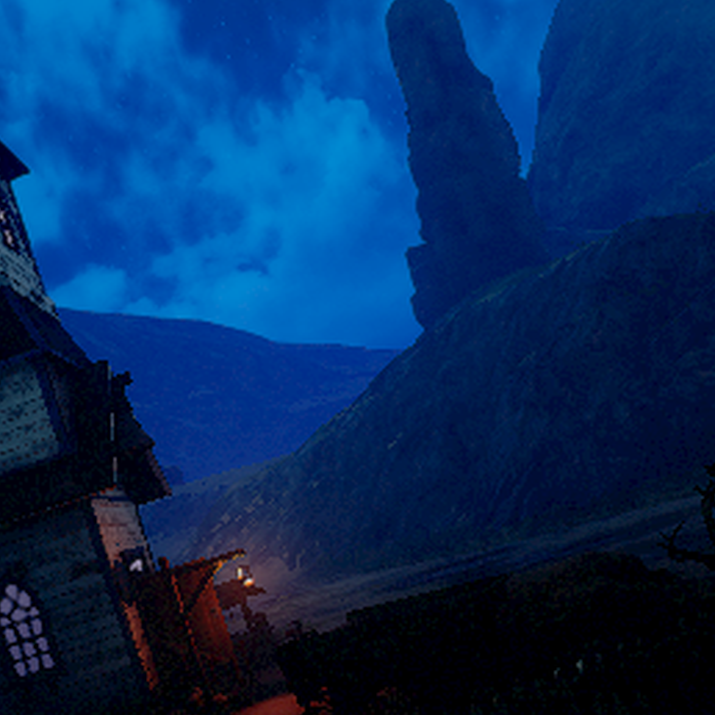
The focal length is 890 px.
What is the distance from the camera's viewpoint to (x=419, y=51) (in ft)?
264

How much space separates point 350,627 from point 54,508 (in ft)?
22.8

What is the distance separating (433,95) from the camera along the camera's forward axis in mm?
79873

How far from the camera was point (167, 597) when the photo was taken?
57.1 ft

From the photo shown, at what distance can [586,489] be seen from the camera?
39.1 metres

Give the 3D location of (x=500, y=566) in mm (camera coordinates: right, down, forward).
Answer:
(4432, 6644, 28148)

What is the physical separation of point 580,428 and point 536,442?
2.78m

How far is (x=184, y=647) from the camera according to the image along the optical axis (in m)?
17.1

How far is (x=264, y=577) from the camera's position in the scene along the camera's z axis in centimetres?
5410

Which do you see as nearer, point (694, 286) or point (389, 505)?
point (694, 286)

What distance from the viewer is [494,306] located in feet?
198

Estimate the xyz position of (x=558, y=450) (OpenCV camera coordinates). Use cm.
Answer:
(901, 444, 4215)

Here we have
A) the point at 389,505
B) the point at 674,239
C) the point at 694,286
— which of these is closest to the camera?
the point at 694,286

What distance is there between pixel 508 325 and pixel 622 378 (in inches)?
591

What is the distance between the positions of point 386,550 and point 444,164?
1546 inches

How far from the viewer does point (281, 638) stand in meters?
25.9

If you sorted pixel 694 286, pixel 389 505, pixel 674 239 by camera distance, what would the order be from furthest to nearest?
pixel 389 505 → pixel 674 239 → pixel 694 286

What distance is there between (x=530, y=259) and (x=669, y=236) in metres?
28.3

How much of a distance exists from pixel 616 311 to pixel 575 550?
2131cm

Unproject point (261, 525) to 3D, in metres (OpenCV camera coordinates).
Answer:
(-6.82, 12.03, 62.20)

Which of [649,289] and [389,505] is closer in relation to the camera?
[649,289]

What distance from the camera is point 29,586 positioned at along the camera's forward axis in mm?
16074
